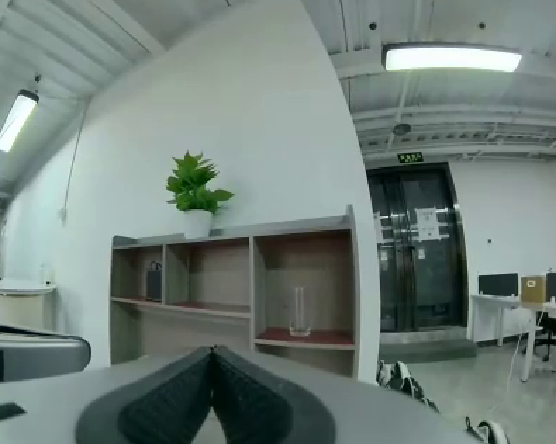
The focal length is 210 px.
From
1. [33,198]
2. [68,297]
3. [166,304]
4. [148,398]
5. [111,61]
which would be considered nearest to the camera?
[148,398]

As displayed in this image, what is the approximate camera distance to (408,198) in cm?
319.3

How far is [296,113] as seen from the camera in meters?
0.754

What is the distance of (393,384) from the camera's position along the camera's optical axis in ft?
3.961

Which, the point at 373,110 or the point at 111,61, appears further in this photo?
the point at 373,110

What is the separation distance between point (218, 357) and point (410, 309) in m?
3.567

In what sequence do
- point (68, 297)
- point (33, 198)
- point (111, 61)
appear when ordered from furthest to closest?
point (33, 198)
point (111, 61)
point (68, 297)

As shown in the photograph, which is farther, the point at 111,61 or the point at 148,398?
the point at 111,61

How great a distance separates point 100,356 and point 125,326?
1.391 feet

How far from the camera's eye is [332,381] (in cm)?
6.8

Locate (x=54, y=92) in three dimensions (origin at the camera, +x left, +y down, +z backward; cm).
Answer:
(200.3, -137.7, -116.7)

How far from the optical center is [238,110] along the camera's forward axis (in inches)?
32.29

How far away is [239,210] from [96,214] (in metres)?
0.954

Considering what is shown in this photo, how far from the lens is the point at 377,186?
335.8 cm

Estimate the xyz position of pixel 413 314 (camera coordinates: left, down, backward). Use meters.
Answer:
(-2.004, 1.241, -2.806)

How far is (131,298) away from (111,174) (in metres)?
0.781

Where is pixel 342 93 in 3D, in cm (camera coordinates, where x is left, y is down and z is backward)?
(-24.9, -45.9, -73.4)

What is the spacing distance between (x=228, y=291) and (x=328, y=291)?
0.317 metres

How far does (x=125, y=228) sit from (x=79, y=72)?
5.599 ft

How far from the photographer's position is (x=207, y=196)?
659 mm

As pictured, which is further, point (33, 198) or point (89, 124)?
point (33, 198)

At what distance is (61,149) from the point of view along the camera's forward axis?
1.398 meters

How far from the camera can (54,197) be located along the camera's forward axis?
48.56 inches
